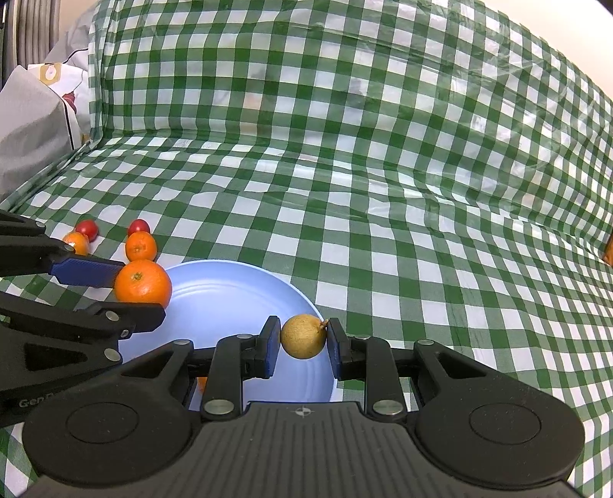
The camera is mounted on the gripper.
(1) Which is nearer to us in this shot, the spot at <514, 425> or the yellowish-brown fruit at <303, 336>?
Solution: The spot at <514, 425>
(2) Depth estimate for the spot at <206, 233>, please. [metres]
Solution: 0.333 metres
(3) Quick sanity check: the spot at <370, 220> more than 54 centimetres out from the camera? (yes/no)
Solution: No
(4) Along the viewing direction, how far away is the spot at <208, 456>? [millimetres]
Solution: 41 millimetres
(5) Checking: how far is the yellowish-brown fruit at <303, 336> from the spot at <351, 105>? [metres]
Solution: 0.457 metres
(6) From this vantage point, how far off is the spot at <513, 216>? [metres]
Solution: 0.493 metres
